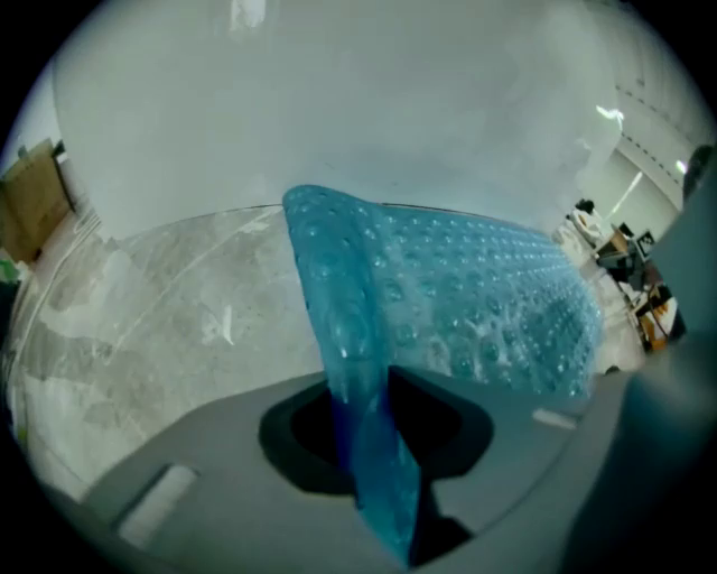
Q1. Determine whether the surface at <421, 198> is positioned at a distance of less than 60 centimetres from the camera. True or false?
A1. True

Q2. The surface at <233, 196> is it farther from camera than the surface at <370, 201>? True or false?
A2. False

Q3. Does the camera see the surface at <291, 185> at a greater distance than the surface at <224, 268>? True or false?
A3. True

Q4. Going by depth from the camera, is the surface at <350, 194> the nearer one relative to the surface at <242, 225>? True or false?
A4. False

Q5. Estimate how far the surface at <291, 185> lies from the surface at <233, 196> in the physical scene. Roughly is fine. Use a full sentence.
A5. A straight line from the surface at <233, 196> to the surface at <291, 185> would be 8 centimetres long.

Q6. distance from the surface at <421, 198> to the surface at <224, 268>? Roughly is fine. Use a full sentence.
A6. The distance separating the surface at <421, 198> and the surface at <224, 268> is roughly 31 centimetres.

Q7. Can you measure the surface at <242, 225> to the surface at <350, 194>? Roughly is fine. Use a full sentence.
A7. The vector from the surface at <242, 225> to the surface at <350, 194> has a length of 16 centimetres.

